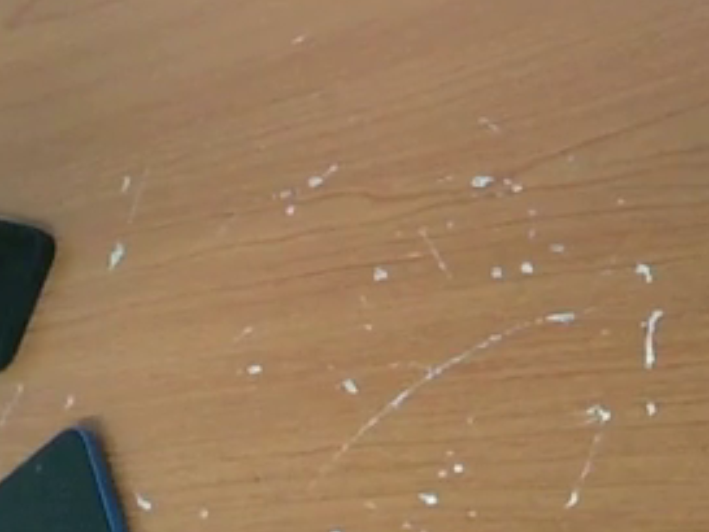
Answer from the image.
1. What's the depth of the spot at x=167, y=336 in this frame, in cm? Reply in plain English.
The spot at x=167, y=336 is at a depth of 47.0 cm.
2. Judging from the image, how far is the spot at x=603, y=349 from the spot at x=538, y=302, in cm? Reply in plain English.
The spot at x=603, y=349 and the spot at x=538, y=302 are 3.1 cm apart.
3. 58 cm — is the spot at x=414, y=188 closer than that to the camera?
yes
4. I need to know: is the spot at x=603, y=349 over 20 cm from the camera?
yes
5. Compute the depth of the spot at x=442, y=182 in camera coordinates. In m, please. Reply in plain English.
In this image, the depth of the spot at x=442, y=182 is roughly 0.418 m.
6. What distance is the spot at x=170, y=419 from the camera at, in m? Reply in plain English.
The spot at x=170, y=419 is at a depth of 0.454 m.
